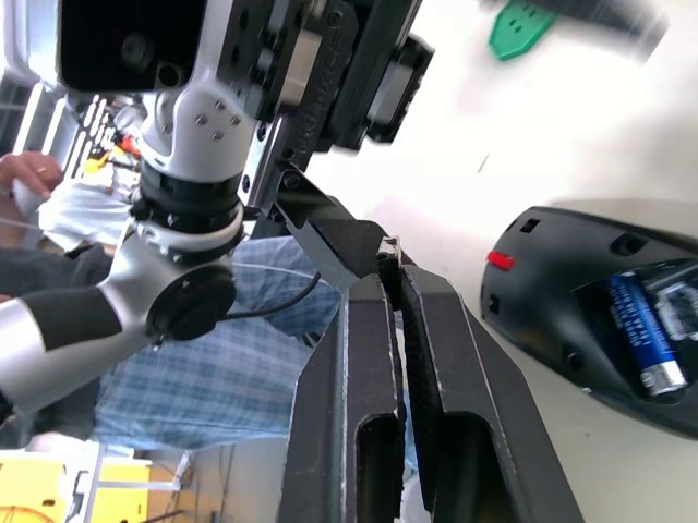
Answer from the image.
Along its longest axis, the battery at 662,376 measures 3.7 centimetres.
The battery at 662,376 appears at a camera distance of 12.8 centimetres.
